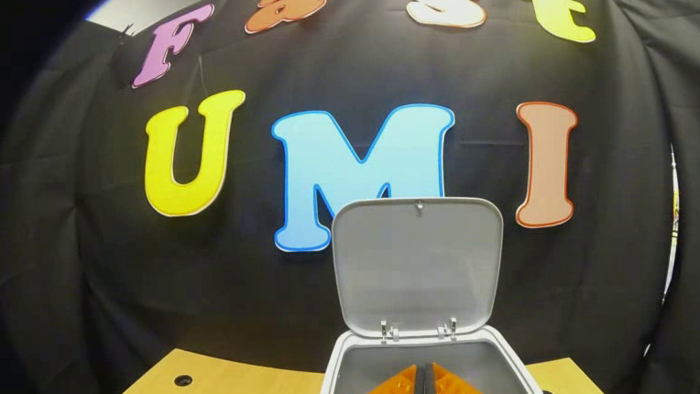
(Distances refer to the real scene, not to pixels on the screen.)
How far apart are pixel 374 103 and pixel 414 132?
0.104 m

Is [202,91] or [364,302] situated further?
[202,91]

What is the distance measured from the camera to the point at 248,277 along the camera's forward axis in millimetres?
585

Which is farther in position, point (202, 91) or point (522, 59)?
point (202, 91)

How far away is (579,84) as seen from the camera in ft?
1.529

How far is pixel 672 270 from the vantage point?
32.1 cm

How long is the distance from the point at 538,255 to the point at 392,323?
377 millimetres

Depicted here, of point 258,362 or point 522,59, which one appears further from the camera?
point 258,362

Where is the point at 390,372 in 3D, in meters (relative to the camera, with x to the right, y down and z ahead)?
(0.043, 0.267, 0.328)

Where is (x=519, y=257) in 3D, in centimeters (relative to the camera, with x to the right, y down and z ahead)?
(33.7, 13.2, 50.0)

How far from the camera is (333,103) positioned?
0.551 metres

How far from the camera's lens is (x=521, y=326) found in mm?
499

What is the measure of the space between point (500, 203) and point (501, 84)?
282 millimetres

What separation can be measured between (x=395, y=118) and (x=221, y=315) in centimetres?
62.4

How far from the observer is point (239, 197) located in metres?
0.580

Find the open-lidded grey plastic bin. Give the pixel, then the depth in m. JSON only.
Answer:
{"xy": [421, 308], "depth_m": 0.315}

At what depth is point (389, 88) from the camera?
0.535 m

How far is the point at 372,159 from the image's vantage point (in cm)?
52.5
